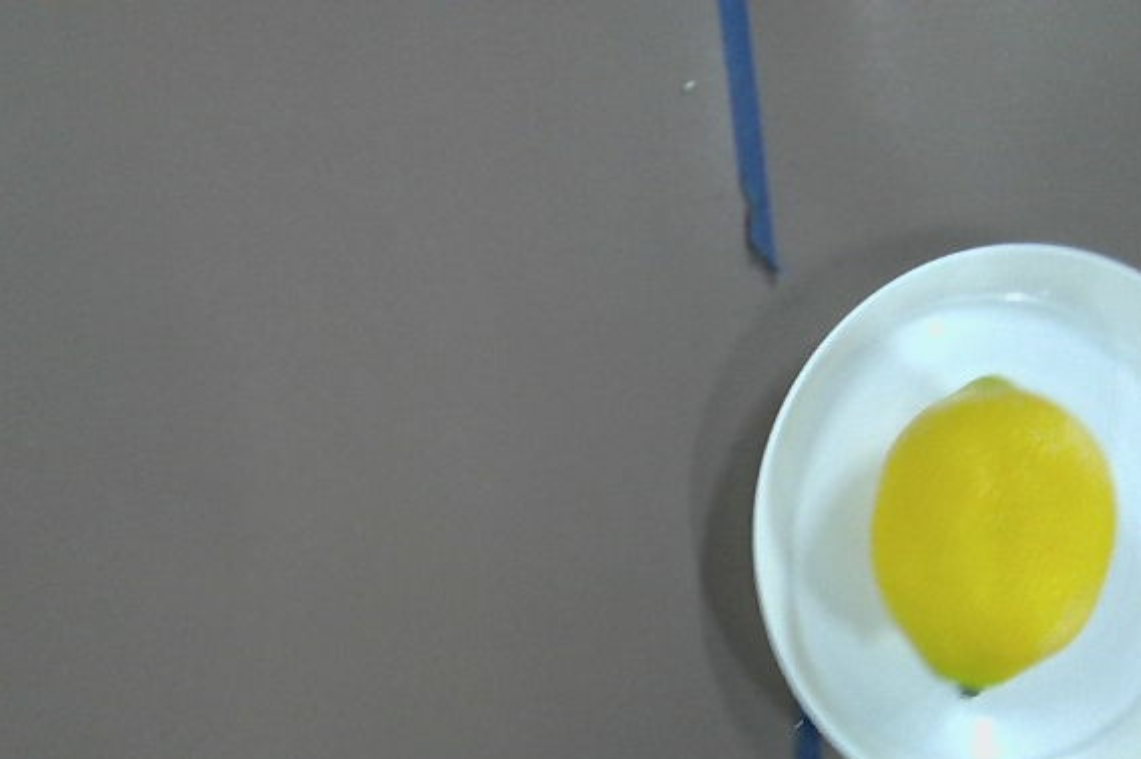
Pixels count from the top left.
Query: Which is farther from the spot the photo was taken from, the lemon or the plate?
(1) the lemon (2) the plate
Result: 2
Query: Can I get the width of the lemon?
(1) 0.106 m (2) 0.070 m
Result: 2
